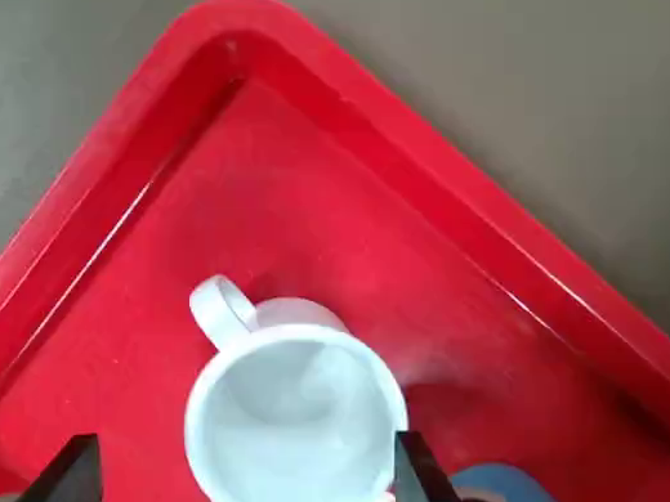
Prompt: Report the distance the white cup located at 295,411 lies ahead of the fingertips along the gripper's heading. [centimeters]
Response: about 6.3 cm

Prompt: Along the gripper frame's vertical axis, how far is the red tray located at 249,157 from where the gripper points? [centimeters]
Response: up 9.3 cm

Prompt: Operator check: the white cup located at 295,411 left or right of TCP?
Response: right

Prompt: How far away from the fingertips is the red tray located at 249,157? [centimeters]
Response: about 12.0 cm

